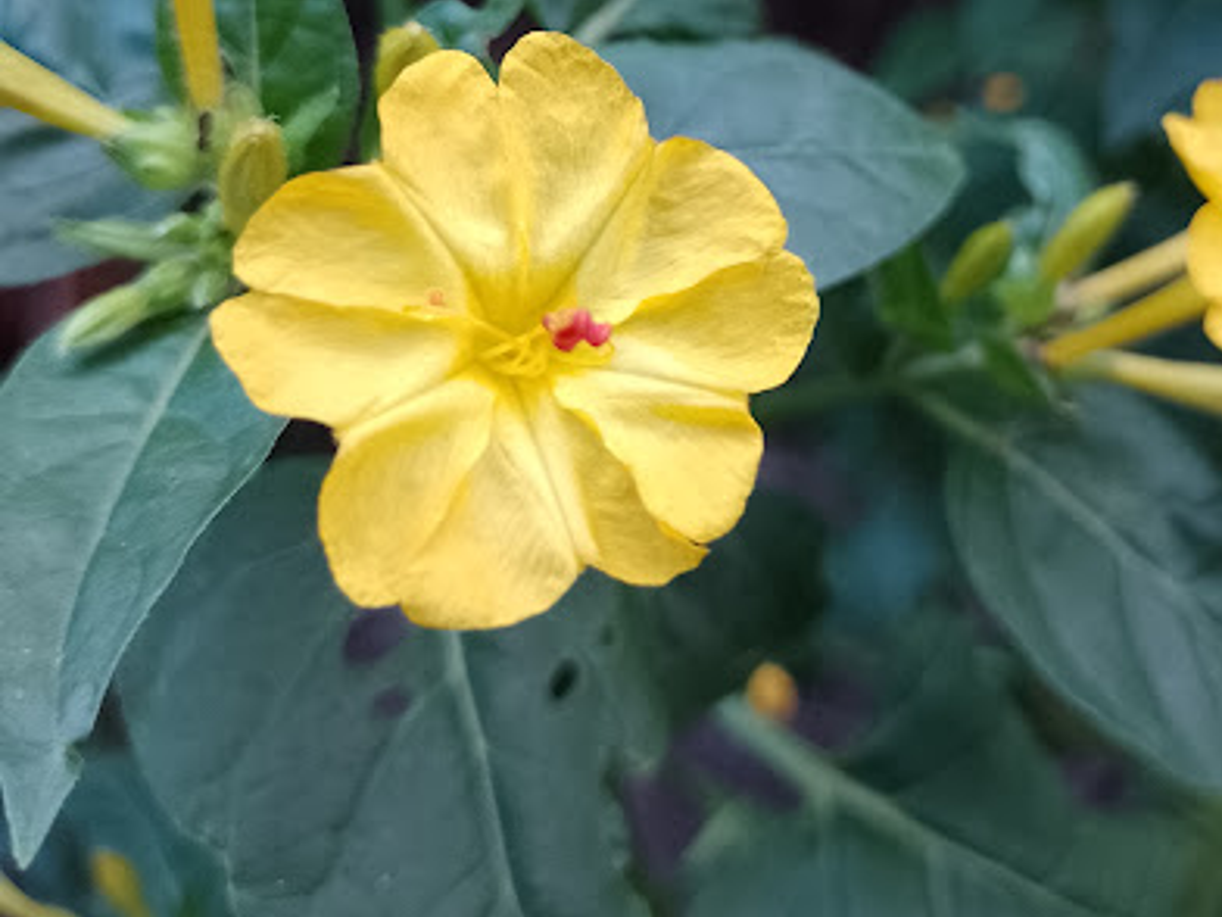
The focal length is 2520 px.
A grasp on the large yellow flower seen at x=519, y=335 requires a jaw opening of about 3.5 centimetres.
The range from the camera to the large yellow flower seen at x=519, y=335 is 16.9 centimetres.
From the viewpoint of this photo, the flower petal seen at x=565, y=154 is 16.3 centimetres away.
